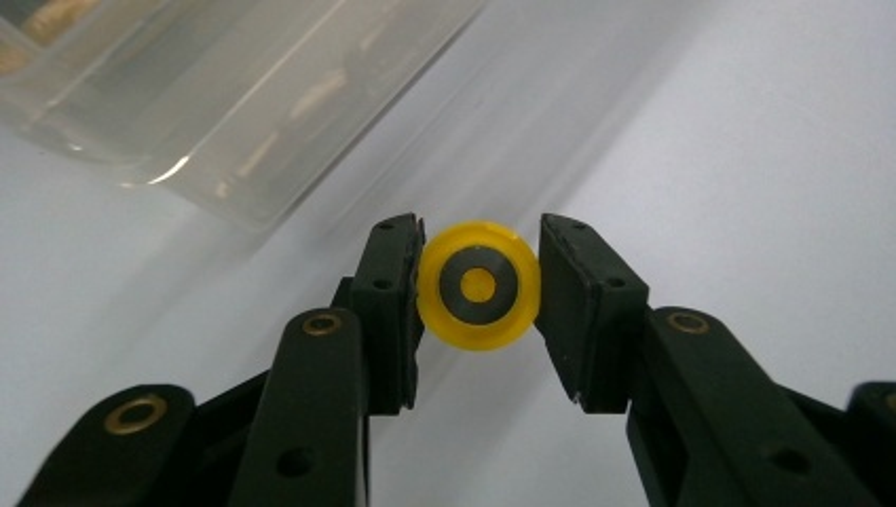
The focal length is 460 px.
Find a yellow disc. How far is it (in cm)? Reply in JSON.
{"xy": [474, 237], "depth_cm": 9.3}
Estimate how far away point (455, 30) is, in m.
0.164
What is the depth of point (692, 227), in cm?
15.1
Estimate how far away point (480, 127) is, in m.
0.157
